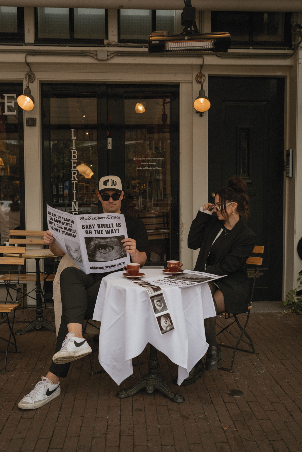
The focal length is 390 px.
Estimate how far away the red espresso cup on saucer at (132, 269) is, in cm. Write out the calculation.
Opposite edges: (123, 268), (139, 268)
True size ≈ 13.4 cm
Apparent size = 139 - 123 = 16 px
Distance = focal length * true size / apparent size = 390 * 13.4 / 16 = 326.6 cm
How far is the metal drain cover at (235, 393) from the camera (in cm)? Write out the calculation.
Opposite edges: (227, 392), (243, 393)
True size ≈ 14.0 cm
Apparent size = sqrt((243 - 227)^2 + (393 - 392)^2) = 16 px
Distance = focal length * true size / apparent size = 390 * 14.0 / 16 = 341.2 cm
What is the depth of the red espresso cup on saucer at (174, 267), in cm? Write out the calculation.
Opposite edges: (167, 265), (182, 265)
True size ≈ 13.2 cm
Apparent size = 182 - 167 = 15 px
Distance = focal length * true size / apparent size = 390 * 13.2 / 15 = 343.2 cm
